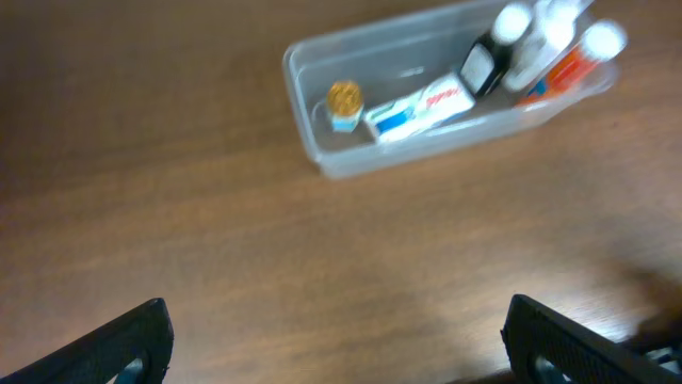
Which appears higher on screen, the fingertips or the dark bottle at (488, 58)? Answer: the dark bottle at (488, 58)
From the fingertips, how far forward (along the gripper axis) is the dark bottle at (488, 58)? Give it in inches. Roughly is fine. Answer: 13 in
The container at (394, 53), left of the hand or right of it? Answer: right
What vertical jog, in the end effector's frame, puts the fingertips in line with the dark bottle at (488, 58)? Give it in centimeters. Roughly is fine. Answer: 4 cm up
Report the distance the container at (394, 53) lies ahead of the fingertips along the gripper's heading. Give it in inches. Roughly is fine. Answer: 14 in
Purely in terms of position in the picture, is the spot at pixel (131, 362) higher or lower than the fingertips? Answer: lower
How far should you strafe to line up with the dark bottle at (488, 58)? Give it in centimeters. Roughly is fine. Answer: 16 cm to the right
